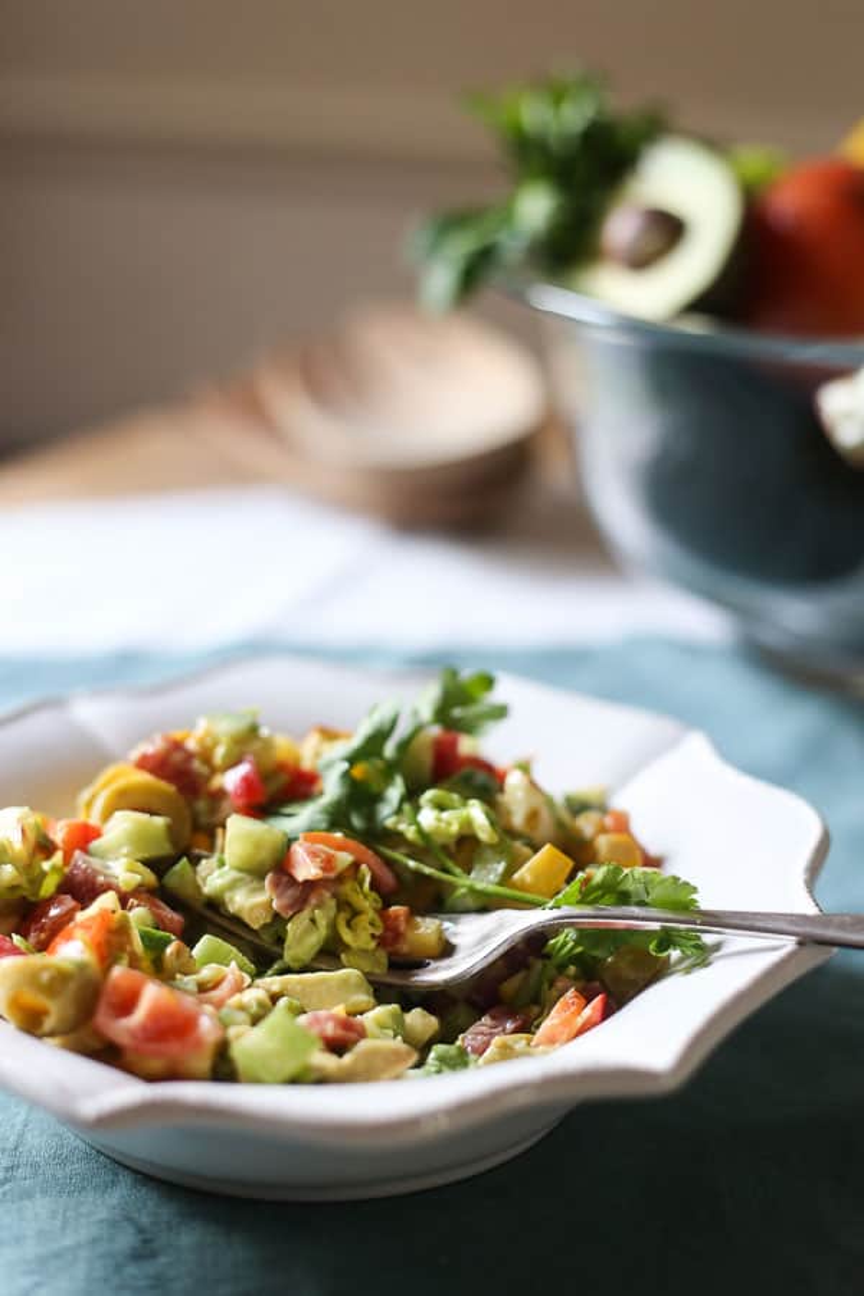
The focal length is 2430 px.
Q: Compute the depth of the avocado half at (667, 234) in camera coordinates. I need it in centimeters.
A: Approx. 104.0cm
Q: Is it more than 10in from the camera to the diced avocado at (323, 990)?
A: Yes
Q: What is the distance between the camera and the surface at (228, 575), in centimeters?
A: Approx. 119.6cm
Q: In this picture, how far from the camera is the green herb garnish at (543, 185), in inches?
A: Approx. 43.7in
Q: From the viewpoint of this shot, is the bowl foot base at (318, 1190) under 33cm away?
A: No
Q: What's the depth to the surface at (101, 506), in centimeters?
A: Approx. 127.7cm
